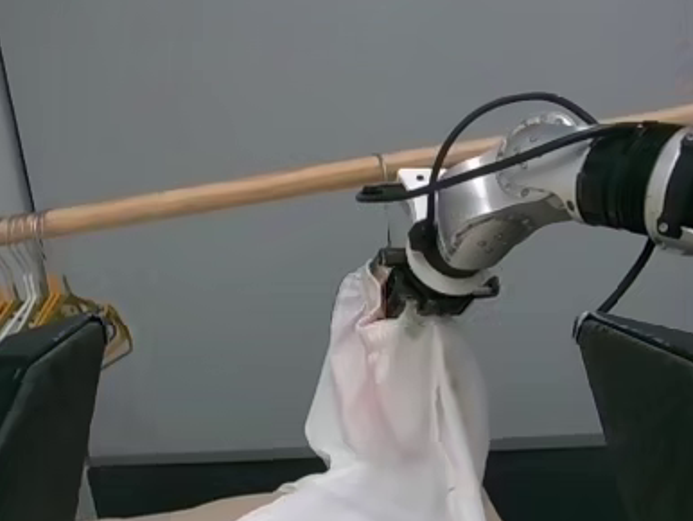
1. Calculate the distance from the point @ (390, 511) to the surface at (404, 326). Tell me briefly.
~18 cm
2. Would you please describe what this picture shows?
A robot arm reaches in from the right and holds a white garment near a wooden rod, with several white and yellow hangers at the left, against a plain grey background.
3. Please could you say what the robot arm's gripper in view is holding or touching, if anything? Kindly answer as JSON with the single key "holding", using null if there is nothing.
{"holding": "white garment"}
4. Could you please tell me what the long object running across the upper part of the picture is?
A wooden rod
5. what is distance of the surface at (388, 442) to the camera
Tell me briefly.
It's roughly 65 cm from the lens.
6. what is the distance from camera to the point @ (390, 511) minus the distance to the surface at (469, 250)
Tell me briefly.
It's 14 cm farther away.
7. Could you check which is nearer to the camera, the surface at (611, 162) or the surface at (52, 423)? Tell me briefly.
The surface at (52, 423) is closer.
